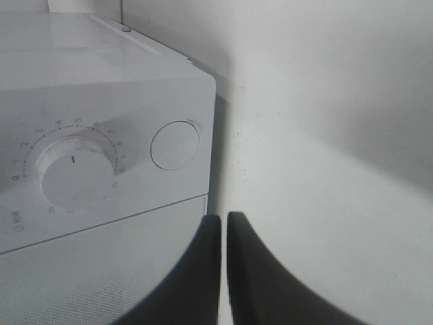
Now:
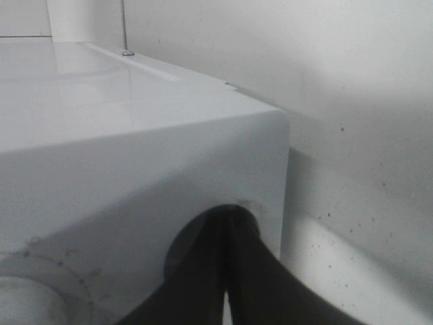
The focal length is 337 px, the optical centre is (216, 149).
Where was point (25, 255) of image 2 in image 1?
[92, 129]
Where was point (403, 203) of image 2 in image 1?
[263, 122]
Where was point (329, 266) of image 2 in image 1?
[237, 160]
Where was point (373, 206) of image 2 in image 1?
[254, 126]
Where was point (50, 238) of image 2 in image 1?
[102, 123]
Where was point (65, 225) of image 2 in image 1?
[108, 119]
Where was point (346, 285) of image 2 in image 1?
[242, 168]
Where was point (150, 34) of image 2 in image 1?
[142, 15]
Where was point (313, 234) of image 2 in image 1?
[231, 145]
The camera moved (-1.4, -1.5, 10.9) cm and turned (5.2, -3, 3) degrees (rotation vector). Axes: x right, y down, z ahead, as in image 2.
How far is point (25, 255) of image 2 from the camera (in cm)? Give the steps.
In image 1: (92, 129)
Lens distortion: small
Corrected for the turn = (92, 129) rotated by (-5.2, 3, -3) degrees = (112, 166)
Parallax in y = 166 - 255 = -89 px
Pixels from centre = 166 - 149 = 17 px
Depth = (focal length · move down - pixels from centre · move ahead) / parallax = (337 · (-1.5) - 17 · 10.9) / (-89) = (-505.5 - 185.3) / (-89) = -690.8 / (-89) = 7.8 cm
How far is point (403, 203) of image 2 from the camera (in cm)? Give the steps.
In image 1: (263, 122)
Lens distortion: small
Corrected for the turn = (263, 122) rotated by (-5.2, 3, -3) degrees = (280, 150)
Parallax in x = 280 - 403 = -123 px
Pixels from centre = 280 - 216 = 64 px
Depth = (focal length · move right - pixels from centre · move ahead) / parallax = (337 · (-1.4) - 64 · 10.9) / (-123) = (-471.8 - 697.6) / (-123) = -1169.4 / (-123) = 9.5 cm
